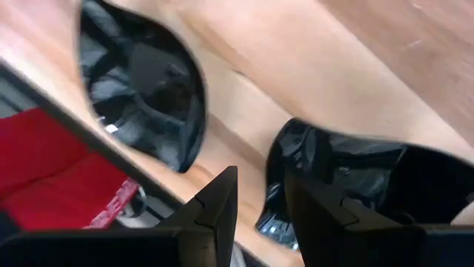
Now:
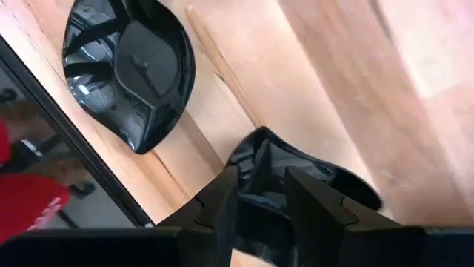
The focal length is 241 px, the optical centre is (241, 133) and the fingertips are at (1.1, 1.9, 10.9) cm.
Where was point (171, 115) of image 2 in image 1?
[198, 128]
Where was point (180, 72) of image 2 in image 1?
[194, 80]
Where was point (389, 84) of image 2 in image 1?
[462, 7]
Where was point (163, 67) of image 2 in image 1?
[178, 80]
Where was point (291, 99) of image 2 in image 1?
[326, 71]
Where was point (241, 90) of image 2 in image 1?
[265, 78]
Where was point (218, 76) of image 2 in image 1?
[235, 72]
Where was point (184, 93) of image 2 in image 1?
[203, 100]
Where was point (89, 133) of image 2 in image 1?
[136, 164]
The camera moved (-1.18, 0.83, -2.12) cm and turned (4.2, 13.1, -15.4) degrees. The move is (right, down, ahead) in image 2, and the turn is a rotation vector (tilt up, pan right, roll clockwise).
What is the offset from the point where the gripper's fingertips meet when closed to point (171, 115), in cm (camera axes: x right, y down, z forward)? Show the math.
Match in image 1: (198, 128)
Lens distortion: small
Corrected for the turn = (198, 128) rotated by (-4.2, -13.1, 15.4) degrees = (139, 126)
Shift in x = 139 − 171 = -32 px
Pixels from centre = 139 − 241 = -102 px
Depth = (focal length × move right − pixels from centre × move ahead) ÷ shift = (241 × (-1.18) − (-102) × (-2.12)) ÷ (-32) = (-284.38 − 216.24) ÷ (-32) = -500.62 ÷ (-32) = 15.6 cm
Right of the camera = (x − centre x) × depth ÷ focal length = (171 − 241) × 15.6 ÷ 241 = -4.5 cm
Down from the camera = (y − centre y) × depth ÷ focal length = (115 − 133) × 15.6 ÷ 241 = -1.2 cm
Offset = (right, down, depth) − fingertips = (-4.5, -1.2, 15.6) − (1.1, 1.9, 10.9) = (-5.6, -3.1, 4.7) cm
Between the fingers? no
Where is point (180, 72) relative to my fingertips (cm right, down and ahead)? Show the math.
Match in image 1: (194, 80)
Lens distortion: small
Corrected for the turn = (194, 80) rotated by (-4.2, -13.1, 15.4) degrees = (150, 77)
Shift in x = 150 − 180 = -30 px
Pixels from centre = 150 − 241 = -91 px
Depth = (focal length × move right − pixels from centre × move ahead) ÷ shift = (241 × (-1.18) − (-91) × (-2.12)) ÷ (-30) = (-284.38 − 192.92) ÷ (-30) = -477.3 ÷ (-30) = 15.9 cm
Right of the camera = (x − centre x) × depth ÷ focal length = (180 − 241) × 15.9 ÷ 241 = -4.0 cm
Down from the camera = (y − centre y) × depth ÷ focal length = (72 − 133) × 15.9 ÷ 241 = -4.0 cm
Offset = (right, down, depth) − fingertips = (-4.0, -4.0, 15.9) − (1.1, 1.9, 10.9) = (-5.1, -5.9, 5.0) cm
Between the fingers? no
